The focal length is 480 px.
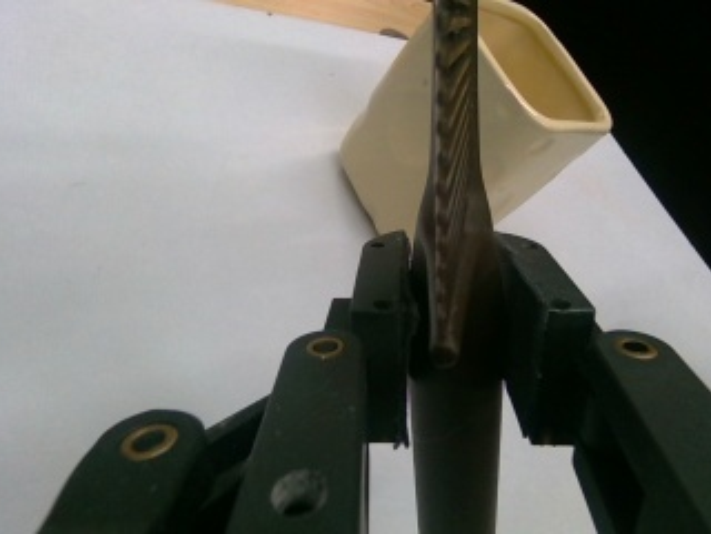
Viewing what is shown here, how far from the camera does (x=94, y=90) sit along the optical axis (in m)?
0.229

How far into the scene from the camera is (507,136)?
0.616 ft

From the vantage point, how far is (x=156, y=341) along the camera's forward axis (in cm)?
18.5

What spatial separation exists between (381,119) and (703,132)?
1.049 meters

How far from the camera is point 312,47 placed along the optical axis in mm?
328

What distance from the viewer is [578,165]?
1.450ft

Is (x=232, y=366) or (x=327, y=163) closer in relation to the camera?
(x=232, y=366)

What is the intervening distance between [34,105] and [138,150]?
0.134 ft

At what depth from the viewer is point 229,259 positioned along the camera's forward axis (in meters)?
0.217

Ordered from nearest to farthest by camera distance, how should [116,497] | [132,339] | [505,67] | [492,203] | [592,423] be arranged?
1. [116,497]
2. [592,423]
3. [132,339]
4. [492,203]
5. [505,67]

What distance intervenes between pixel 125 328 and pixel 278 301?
61 millimetres

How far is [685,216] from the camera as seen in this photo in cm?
99.6

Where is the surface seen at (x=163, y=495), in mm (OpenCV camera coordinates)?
(-20, 24, 52)

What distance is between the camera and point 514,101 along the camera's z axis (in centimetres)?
18.1

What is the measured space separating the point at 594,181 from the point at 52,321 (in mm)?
439

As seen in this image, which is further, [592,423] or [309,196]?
[309,196]

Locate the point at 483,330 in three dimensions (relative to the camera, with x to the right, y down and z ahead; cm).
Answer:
(2.3, 1.1, 8.5)
